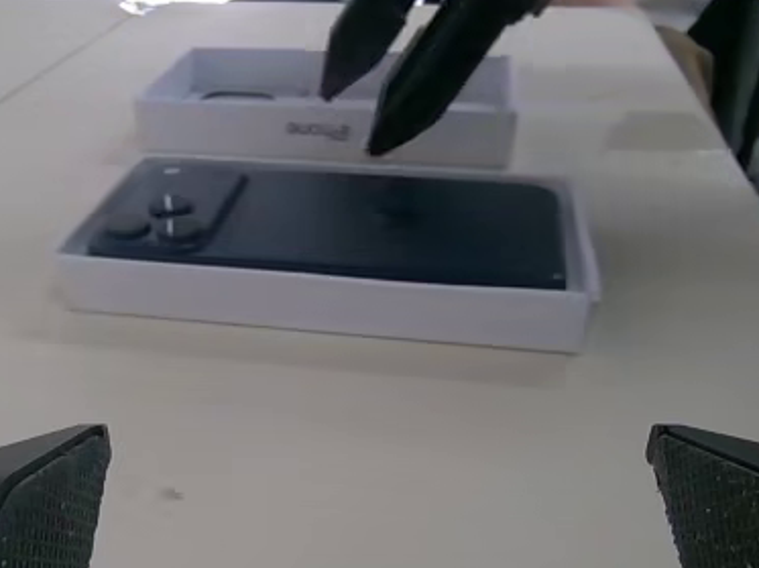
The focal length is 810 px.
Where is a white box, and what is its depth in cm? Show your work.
Position in the image: (298, 127)
Opposite edges: (139, 99), (515, 114)
Size in the image = √((515 - 139)² + (114 - 99)²) = 376 px
Physical size ≈ 17.0 cm
Depth = focal length × physical size / size in the image = 810 × 17.0 / 376 = 36.6 cm
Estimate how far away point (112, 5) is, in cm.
66.3
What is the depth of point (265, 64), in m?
0.41
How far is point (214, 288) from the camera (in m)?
0.25
